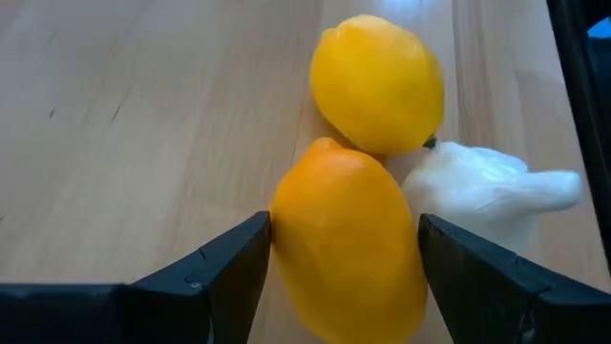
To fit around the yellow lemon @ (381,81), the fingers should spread 0.066 m.
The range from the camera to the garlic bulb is 0.113 m.
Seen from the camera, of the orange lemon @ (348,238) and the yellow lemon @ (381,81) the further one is the yellow lemon.
